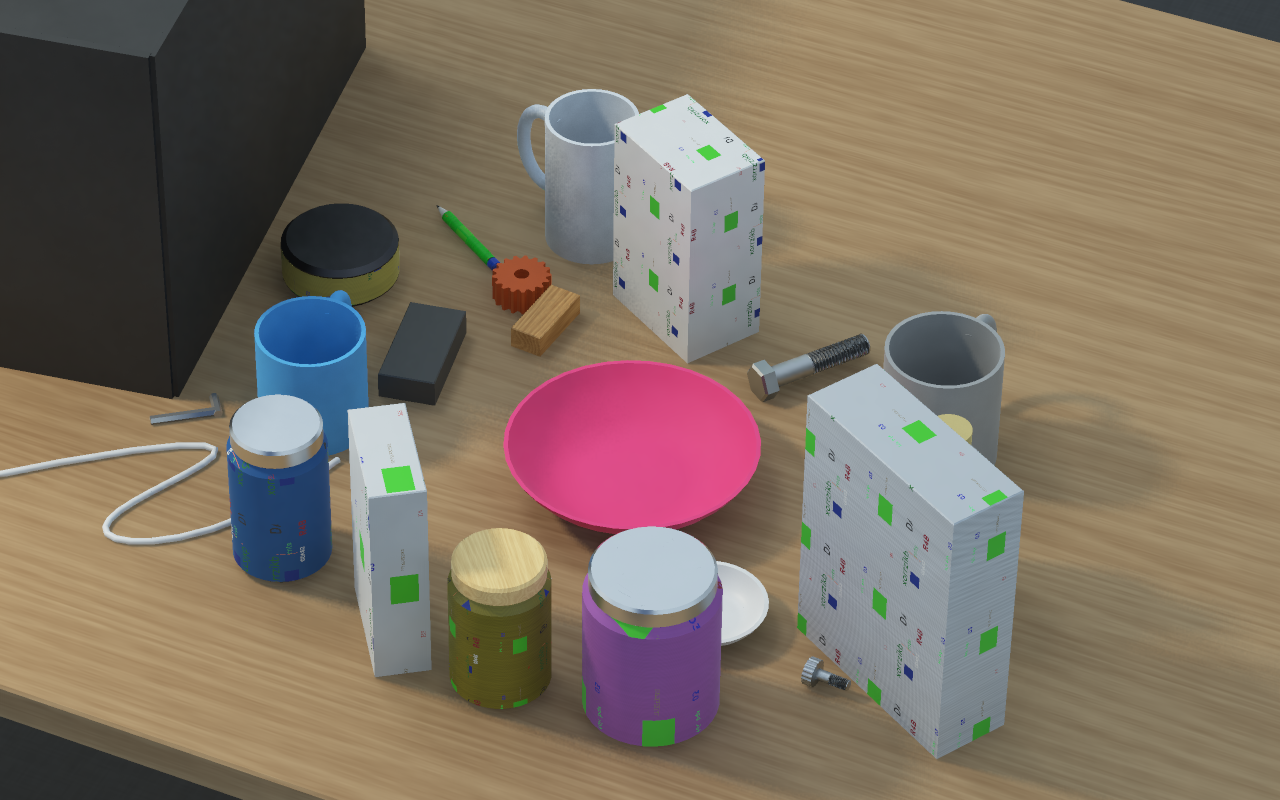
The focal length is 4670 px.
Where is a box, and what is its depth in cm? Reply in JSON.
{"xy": [687, 227], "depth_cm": 323.3}
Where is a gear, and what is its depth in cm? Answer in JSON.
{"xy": [519, 283], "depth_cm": 334.5}
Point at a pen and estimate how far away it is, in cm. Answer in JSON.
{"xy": [468, 238], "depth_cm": 340.3}
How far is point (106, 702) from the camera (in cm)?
304.3
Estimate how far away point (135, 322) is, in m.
3.237
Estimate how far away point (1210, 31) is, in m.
3.622
